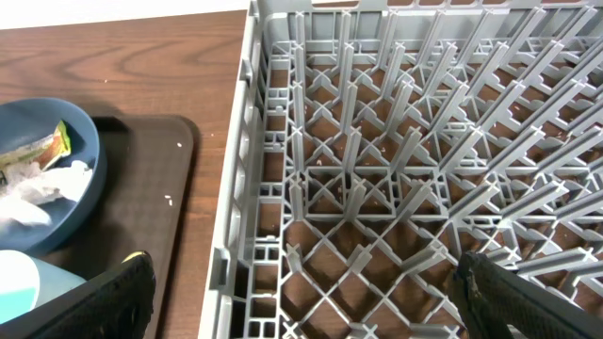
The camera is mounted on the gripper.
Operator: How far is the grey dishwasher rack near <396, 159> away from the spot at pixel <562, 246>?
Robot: 18.2 centimeters
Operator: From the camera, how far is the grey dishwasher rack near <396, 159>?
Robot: 31.9 centimeters
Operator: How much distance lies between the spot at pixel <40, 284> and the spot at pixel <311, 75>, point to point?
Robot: 34.5 centimeters
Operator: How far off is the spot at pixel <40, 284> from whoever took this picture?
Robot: 23.0 centimeters
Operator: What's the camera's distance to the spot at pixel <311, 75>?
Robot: 40.2 centimeters
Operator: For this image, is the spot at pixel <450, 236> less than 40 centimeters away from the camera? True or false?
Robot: True
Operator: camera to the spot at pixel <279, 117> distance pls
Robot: 38.0 centimeters
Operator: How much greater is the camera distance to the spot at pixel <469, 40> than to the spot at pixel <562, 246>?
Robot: 9.4 centimeters
